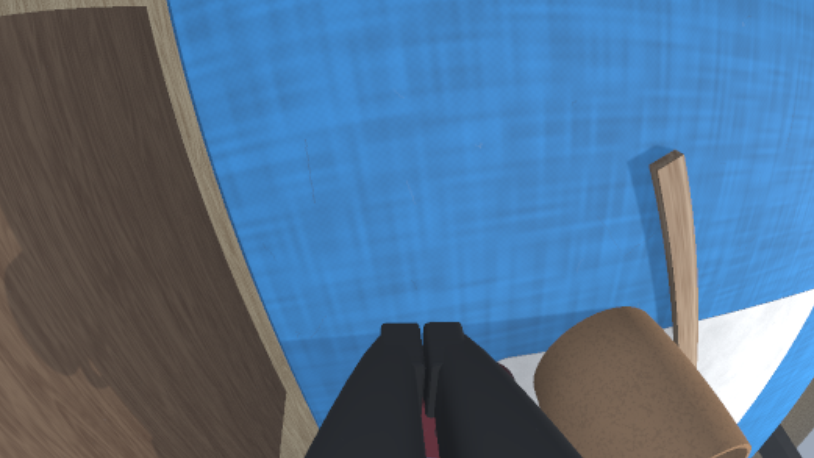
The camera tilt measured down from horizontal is 61°.
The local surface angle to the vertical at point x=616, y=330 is 4°.
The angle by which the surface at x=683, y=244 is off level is 0°.
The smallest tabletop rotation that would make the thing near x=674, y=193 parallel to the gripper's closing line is 58°.
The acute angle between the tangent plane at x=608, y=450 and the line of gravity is 1°.
